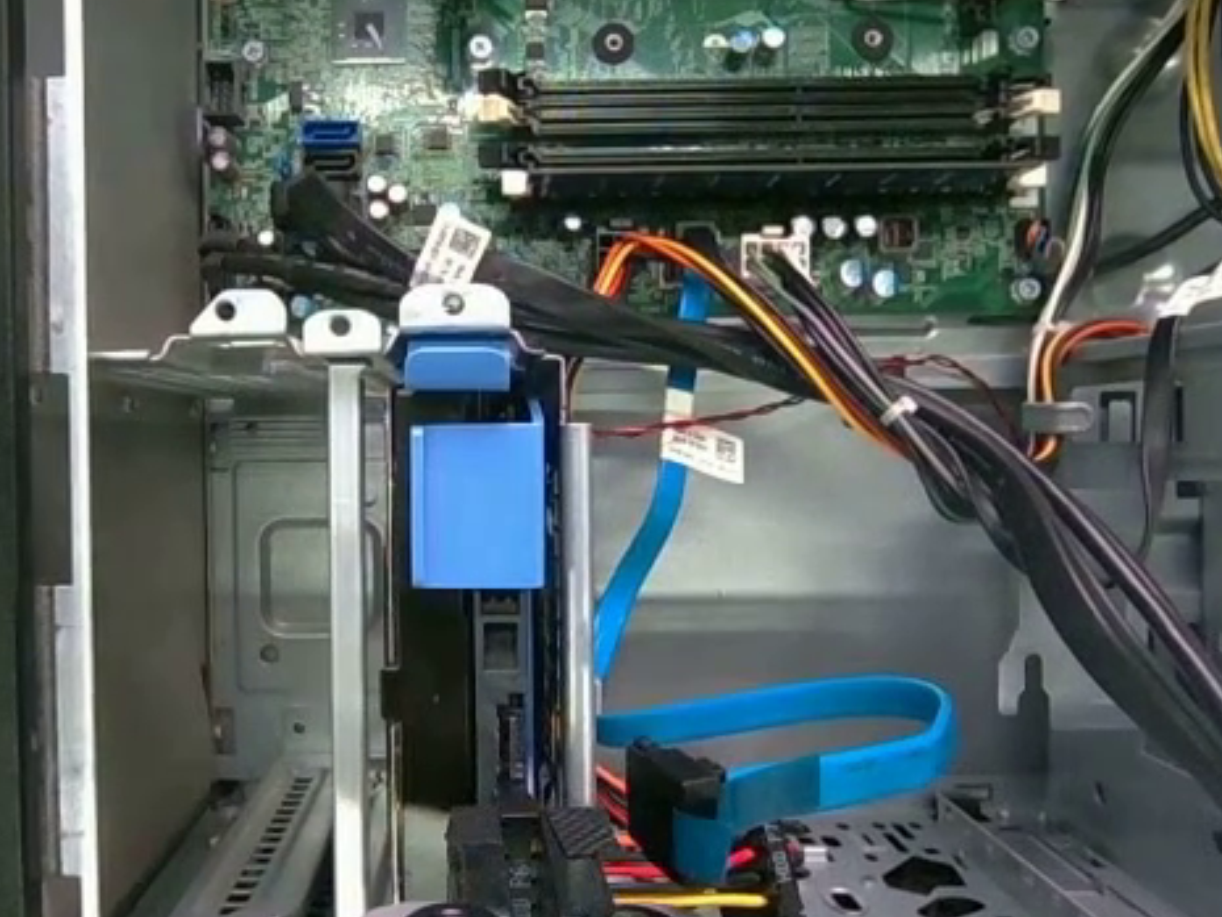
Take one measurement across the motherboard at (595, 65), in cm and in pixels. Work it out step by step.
Physical size ≈ 24.4 cm
Opposite edges: (206, 65), (1047, 65)
Size in pixels = 1047 - 206 = 841 px
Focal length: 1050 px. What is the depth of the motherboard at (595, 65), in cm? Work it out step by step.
Distance = focal length * physical size / size in pixels = 1050 * 24.4 / 841 = 30.5 cm
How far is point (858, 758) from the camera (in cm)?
18.1
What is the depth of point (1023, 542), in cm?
22.2
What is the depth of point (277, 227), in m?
0.279
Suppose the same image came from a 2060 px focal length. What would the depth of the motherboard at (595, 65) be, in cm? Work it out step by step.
Distance = focal length * physical size / size in pixels = 2060 * 24.4 / 841 = 59.8 cm
